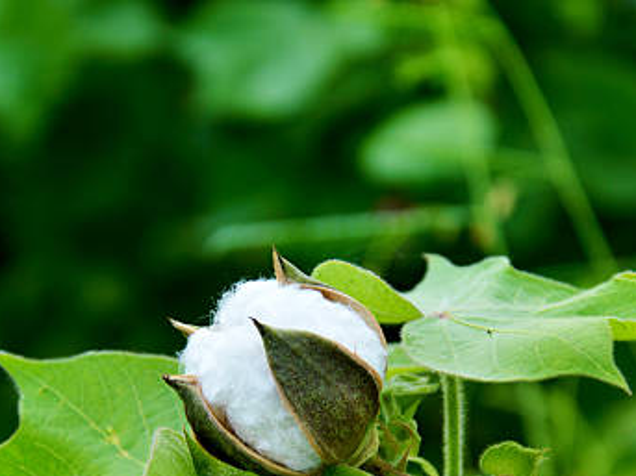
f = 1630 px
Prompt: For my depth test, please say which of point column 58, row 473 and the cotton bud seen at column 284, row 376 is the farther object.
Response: point column 58, row 473

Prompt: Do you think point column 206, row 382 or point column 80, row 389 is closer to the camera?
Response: point column 206, row 382

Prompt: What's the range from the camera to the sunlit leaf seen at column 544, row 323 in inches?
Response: 13.2

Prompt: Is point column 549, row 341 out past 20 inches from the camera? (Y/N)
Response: N.

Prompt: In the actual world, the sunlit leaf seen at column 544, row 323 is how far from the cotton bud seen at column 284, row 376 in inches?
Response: 2.4

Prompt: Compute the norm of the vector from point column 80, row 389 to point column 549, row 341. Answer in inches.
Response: 4.3

